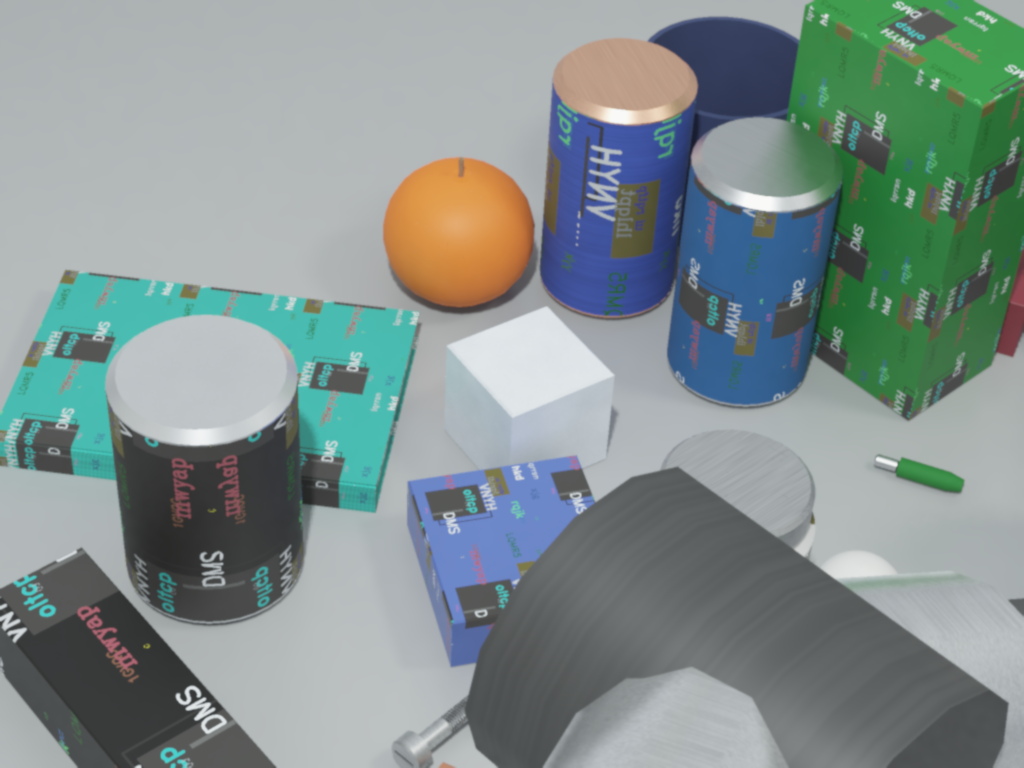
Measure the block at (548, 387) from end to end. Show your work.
Physical size ≈ 7.5 cm
Edges: (445, 389), (612, 387)
Size in the image = √((612 - 445)² + (389 - 387)²) = 167 px
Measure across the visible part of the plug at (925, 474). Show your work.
Physical size ≈ 4.0 cm
Edges: (875, 459), (962, 486)
Size in the image = √((962 - 875)² + (486 - 459)²) = 91 px
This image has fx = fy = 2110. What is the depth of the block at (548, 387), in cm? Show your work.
Depth = focal length · physical size / size in the image = 2110 · 7.5 / 167 = 94.8 cm
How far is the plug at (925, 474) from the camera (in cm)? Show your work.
Depth = focal length · physical size / size in the image = 2110 · 4.0 / 91 = 92.7 cm
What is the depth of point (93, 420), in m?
0.927
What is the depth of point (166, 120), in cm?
112.0
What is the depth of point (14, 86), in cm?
113.7
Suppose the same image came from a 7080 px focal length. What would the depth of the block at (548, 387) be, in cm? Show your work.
Depth = focal length · physical size / size in the image = 7080 · 7.5 / 167 = 318.0 cm
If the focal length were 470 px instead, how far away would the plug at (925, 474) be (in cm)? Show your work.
Depth = focal length · physical size / size in the image = 470 · 4.0 / 91 = 20.7 cm
